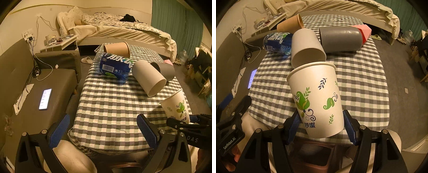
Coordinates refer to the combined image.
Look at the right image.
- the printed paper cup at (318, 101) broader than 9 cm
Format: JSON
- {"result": false}
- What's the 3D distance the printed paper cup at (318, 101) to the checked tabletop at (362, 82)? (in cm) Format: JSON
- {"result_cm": 12.7}
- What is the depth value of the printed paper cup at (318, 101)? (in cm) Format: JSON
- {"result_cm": 8.1}
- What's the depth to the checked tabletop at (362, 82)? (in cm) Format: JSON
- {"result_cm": 16.4}
